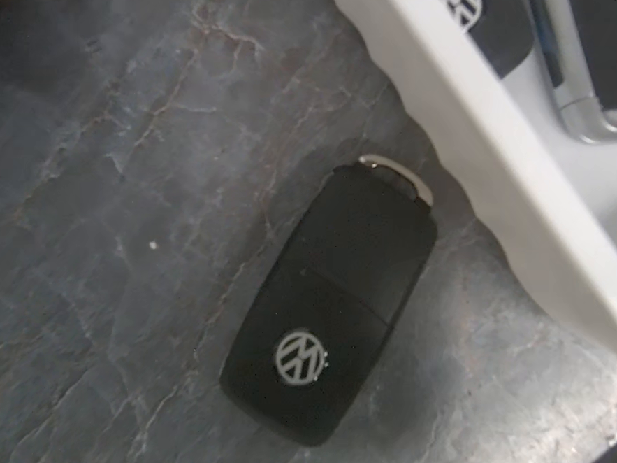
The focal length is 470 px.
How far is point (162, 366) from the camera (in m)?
0.127
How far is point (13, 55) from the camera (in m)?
0.128
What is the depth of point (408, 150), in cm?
13.2
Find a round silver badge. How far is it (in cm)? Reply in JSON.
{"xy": [300, 357], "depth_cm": 11.2}
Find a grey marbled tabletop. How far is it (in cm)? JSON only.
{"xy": [4, 236], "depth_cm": 12.7}
